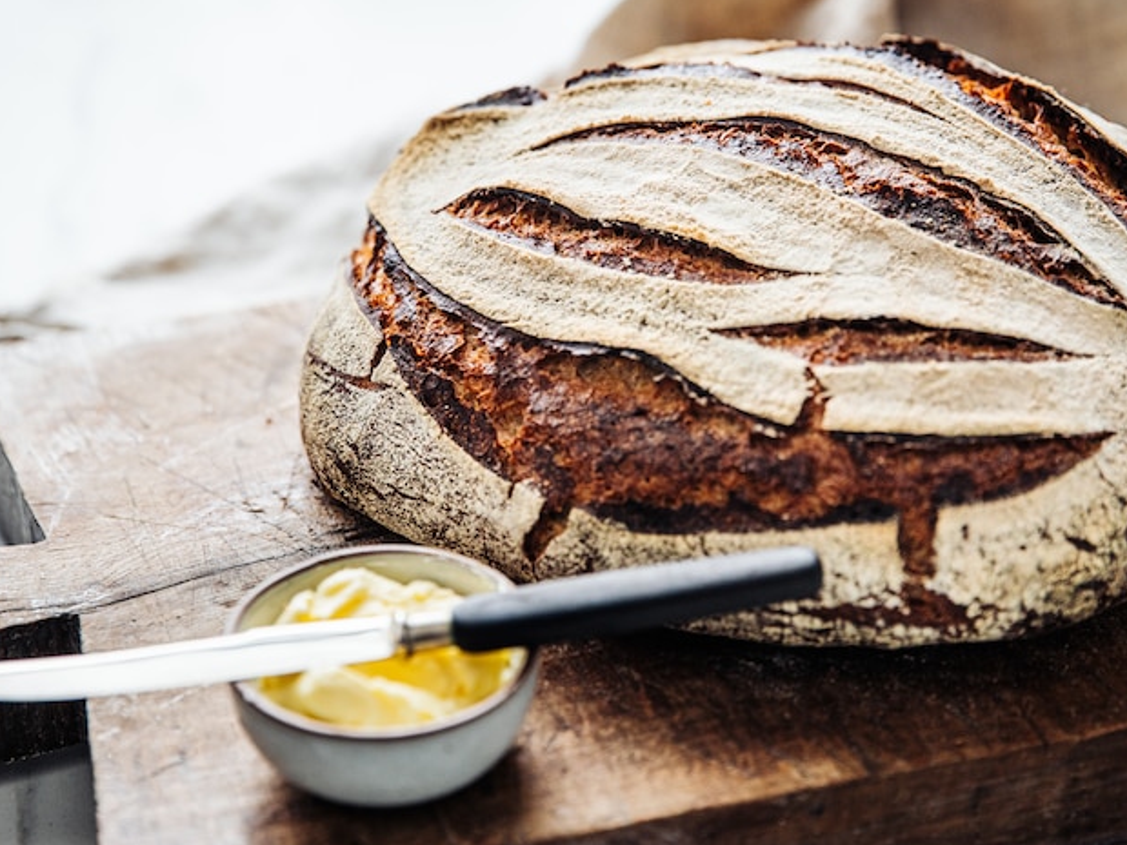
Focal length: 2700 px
Q: The small ceramic bowl at (x=382, y=749) — how wide is it in reality? Measure in metres.
A: 0.073 m.
Q: Kindly provide the distance between the butter knife at (x=418, y=627) and the sourdough bread loaf at (x=804, y=337). Measure in metres.
A: 0.144 m.
